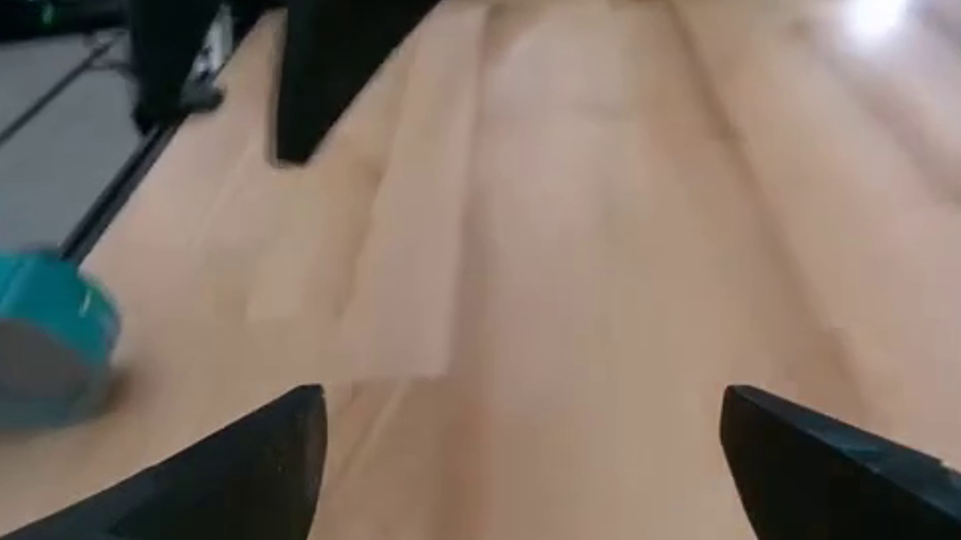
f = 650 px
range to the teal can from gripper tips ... 20.8 cm.
